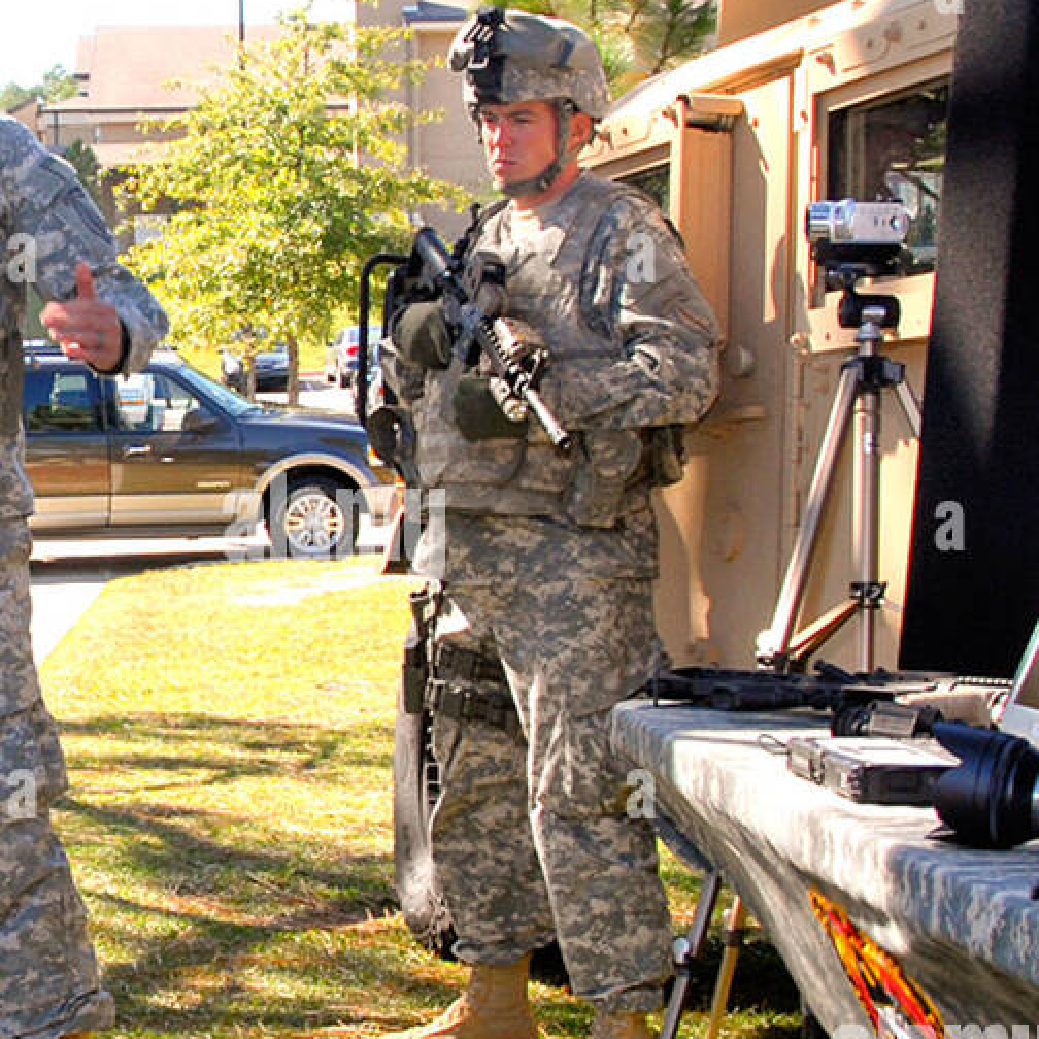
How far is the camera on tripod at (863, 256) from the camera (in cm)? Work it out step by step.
Endpoints: (854, 198), (854, 328)
Actual size ~ 26.3 cm
Apparent size = 328 - 198 = 130 px
Focal length ~ 2160 px
Distance = focal length * actual size / apparent size = 2160 * 26.3 / 130 = 437.0 cm
